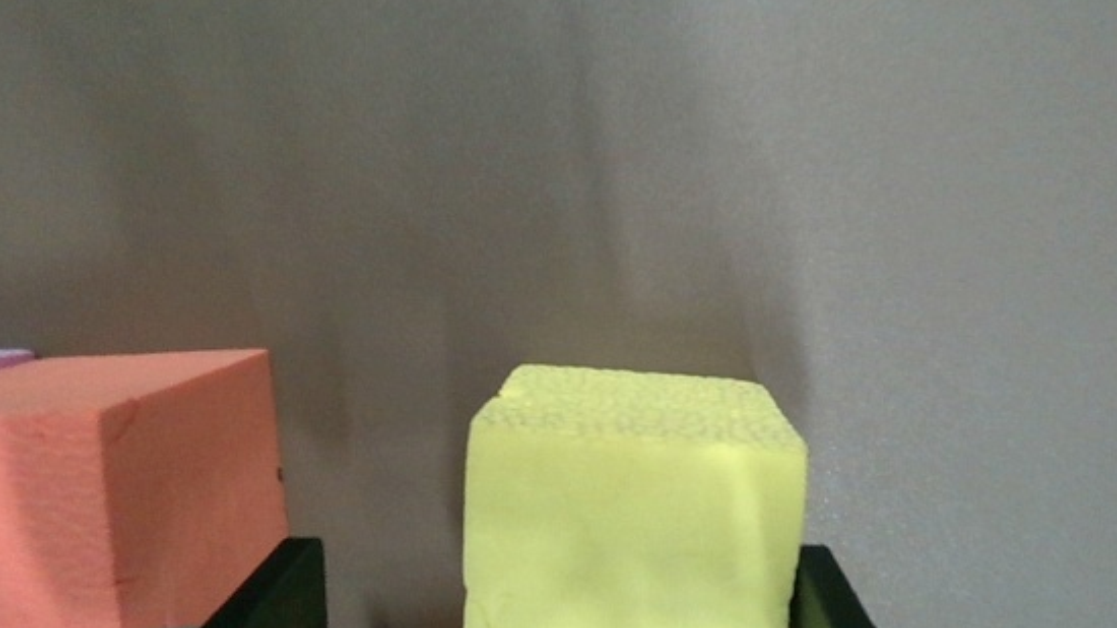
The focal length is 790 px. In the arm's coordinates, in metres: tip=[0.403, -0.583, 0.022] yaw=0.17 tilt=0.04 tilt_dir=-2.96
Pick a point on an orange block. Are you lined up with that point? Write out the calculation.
Orange block: pixel (116, 480)
Where the gripper would land: (558, 584)
Error right in the image: about -0.075 m
Error up in the image: about 0.032 m
Image right, in the arm's axes = (cos(yaw), sin(yaw)) = (cos(0.17), sin(0.17)) = (0.986, 0.169)
Image up, in the arm's axes = (-sin(yaw), cos(yaw)) = (-0.169, 0.986)
Move = error right * image right + error up * image up = -0.075 * (0.986, 0.169) + 0.032 * (-0.169, 0.986) = (-0.079, 0.019) m
Goal = tip + move = (0.403, -0.583) + (-0.079, 0.019) = (0.324, -0.564) m
Distance to move = sqrt((-0.079)^2 + 0.019^2) = 0.081 m
Lined up (within 0.02 m)? 0.081 >= 0.02, so no
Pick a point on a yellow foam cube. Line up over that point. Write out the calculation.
Yellow foam cube: pixel (634, 500)
Where the gripper would land: (558, 584)
Error right in the image: about 0.017 m
Error up in the image: about 0.030 m
Image right, in the arm's axes = (cos(yaw), sin(yaw)) = (cos(0.17), sin(0.17)) = (0.986, 0.169)
Image up, in the arm's axes = (-sin(yaw), cos(yaw)) = (-0.169, 0.986)
Move = error right * image right + error up * image up = 0.017 * (0.986, 0.169) + 0.030 * (-0.169, 0.986) = (0.012, 0.032) m
Goal = tip + move = (0.403, -0.583) + (0.012, 0.032) = (0.415, -0.551) m
Distance to move = sqrt(0.012^2 + 0.032^2) = 0.034 m
Lined up before moving (within 0.02 m)? 0.034 >= 0.02, so no
